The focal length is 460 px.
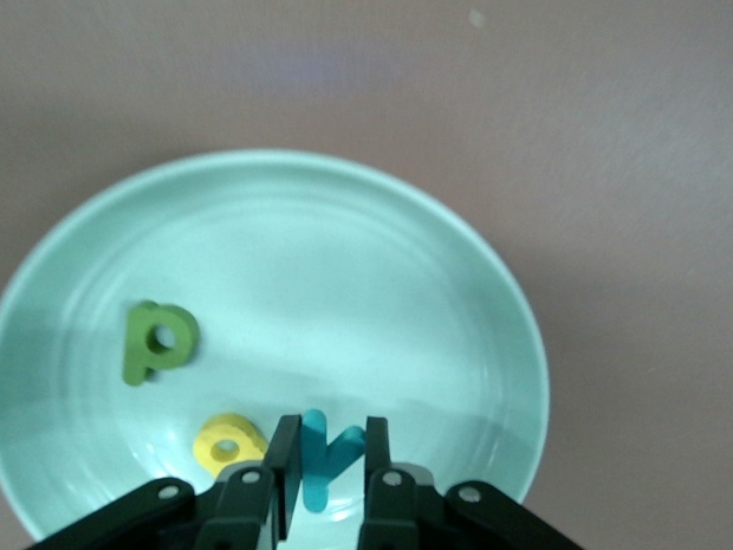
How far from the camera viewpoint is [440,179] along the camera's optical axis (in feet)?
0.55

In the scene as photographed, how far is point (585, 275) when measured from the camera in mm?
184

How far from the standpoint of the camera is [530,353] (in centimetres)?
16.3

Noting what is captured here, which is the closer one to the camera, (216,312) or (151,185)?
(151,185)

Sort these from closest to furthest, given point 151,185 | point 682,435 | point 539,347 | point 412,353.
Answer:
point 151,185 → point 539,347 → point 412,353 → point 682,435

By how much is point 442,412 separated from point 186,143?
14.2 cm

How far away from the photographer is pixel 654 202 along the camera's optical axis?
17.8 centimetres

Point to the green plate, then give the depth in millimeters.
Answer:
[458,290], 168 millimeters

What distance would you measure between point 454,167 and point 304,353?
9.0cm

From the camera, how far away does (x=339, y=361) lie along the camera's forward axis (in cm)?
18.0

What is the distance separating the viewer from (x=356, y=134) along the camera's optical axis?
0.531 ft

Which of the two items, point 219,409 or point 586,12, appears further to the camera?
point 219,409

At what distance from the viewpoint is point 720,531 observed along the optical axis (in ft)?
0.74

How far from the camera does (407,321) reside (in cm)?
17.6

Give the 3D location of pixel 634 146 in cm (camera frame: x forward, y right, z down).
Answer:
(17.1, 10.0, -4.8)

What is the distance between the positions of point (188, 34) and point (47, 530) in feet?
0.61

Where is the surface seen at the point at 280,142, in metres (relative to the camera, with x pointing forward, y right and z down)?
(0.160, -0.030, -0.046)

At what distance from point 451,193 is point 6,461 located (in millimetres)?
186
